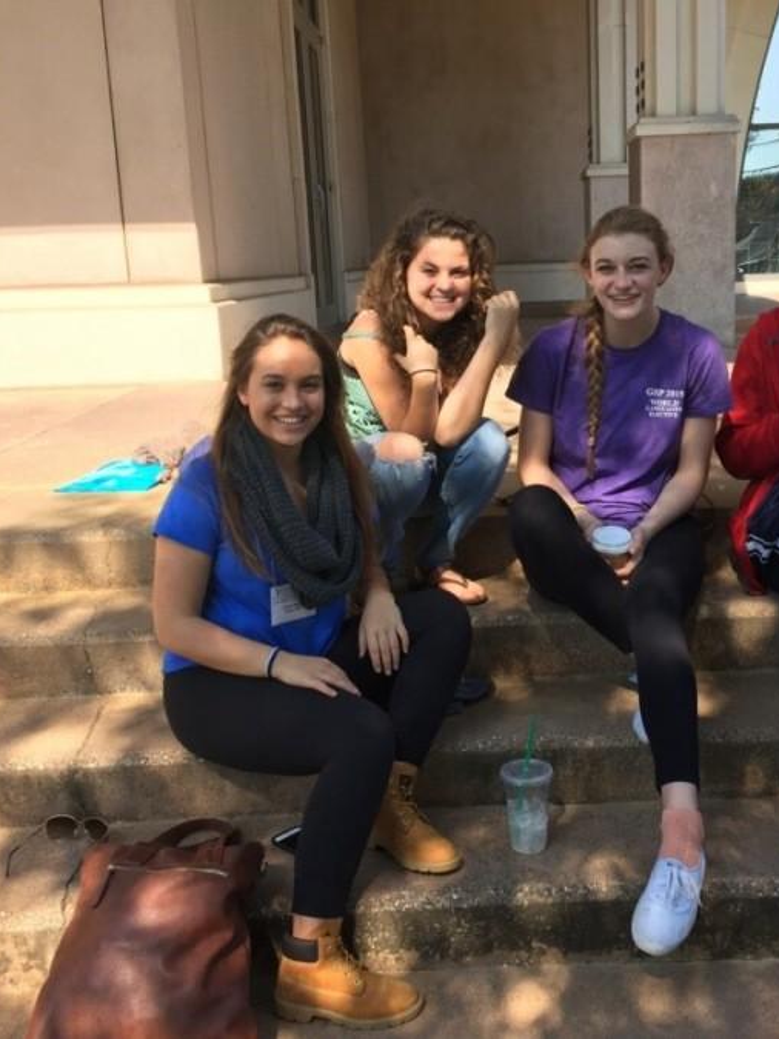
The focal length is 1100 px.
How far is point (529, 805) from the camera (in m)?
2.547
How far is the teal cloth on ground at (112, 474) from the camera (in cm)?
386.3
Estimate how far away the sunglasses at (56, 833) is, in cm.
256.2
